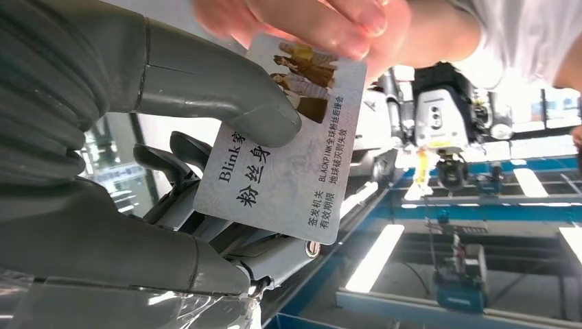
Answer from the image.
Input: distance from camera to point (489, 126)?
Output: 5.6 ft.
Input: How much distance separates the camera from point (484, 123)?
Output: 5.7 ft.
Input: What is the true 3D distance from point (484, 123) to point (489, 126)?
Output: 0.1 ft.
